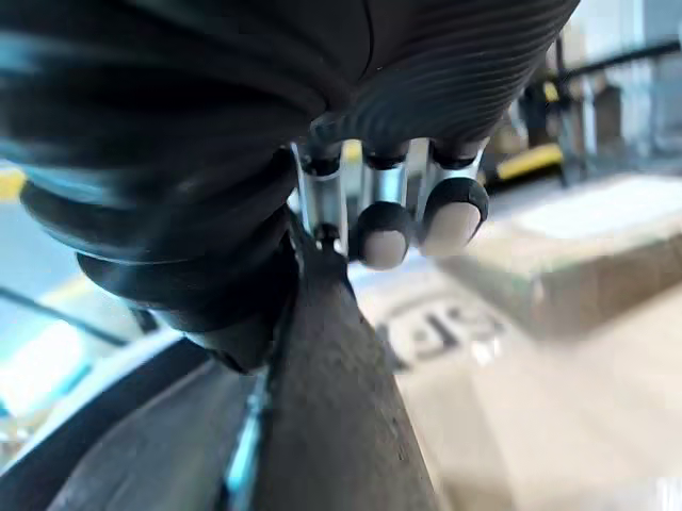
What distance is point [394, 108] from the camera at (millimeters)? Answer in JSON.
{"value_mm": 78}
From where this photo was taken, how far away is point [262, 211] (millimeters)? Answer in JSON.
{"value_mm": 64}
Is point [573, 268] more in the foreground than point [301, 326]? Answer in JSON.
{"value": false}
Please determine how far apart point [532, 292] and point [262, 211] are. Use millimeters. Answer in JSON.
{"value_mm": 187}
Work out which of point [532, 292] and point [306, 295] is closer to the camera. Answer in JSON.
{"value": "point [306, 295]"}
